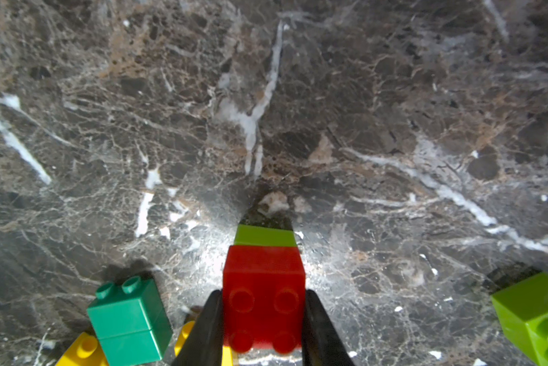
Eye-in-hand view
The estimated width of the red lego brick at pixel (x=262, y=271) is 3 cm.
The distance from the camera to the lime brick at pixel (x=251, y=236) is 11 cm.
Of the green sloped brick at pixel (x=123, y=310) and the red lego brick at pixel (x=262, y=271), the one sitting further away is the green sloped brick.
